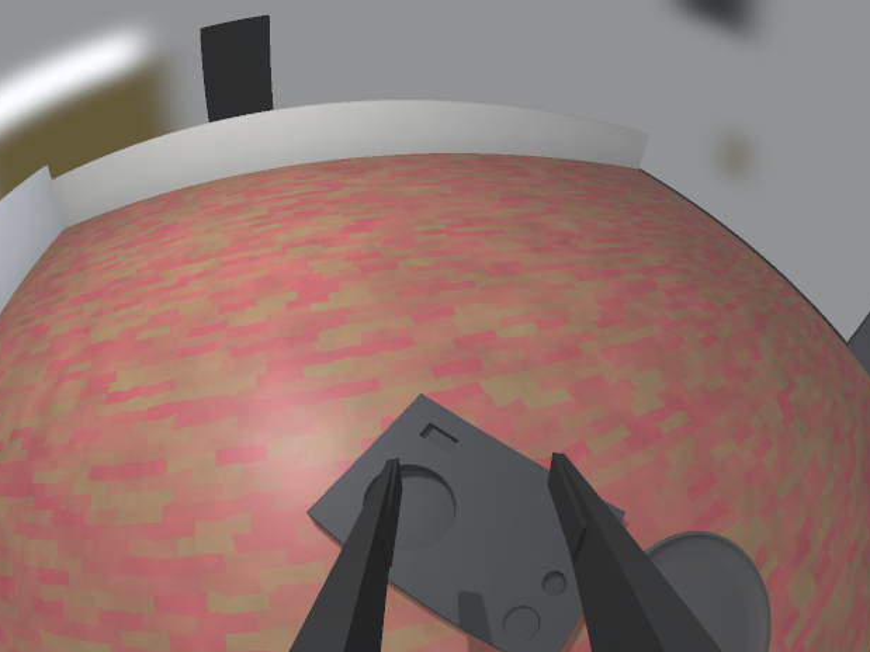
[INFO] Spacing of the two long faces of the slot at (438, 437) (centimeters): 1.2
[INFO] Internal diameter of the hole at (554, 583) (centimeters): 1.5
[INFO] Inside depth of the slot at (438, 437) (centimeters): 0.5
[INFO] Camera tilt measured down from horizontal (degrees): 43
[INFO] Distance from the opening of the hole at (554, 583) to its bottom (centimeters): 0.5
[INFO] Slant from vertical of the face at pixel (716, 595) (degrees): 90
